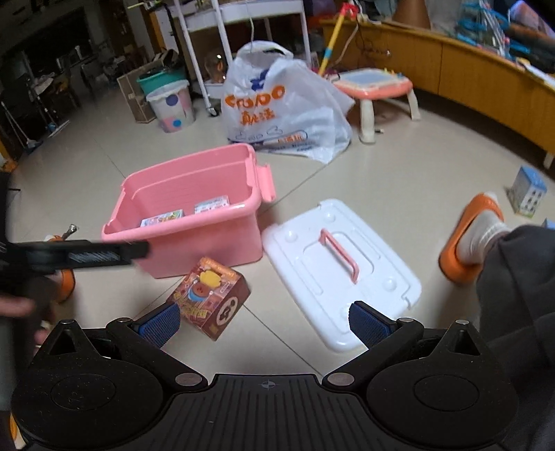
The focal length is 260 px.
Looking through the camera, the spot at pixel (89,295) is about 50.2 centimeters away.
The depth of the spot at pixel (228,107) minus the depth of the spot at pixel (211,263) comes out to 24.3 centimeters.
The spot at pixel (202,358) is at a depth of 38.5 centimeters.
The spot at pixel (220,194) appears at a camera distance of 53.7 centimeters.
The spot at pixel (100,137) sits 125.0 centimeters from the camera.
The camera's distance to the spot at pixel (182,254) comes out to 43.5 centimeters.
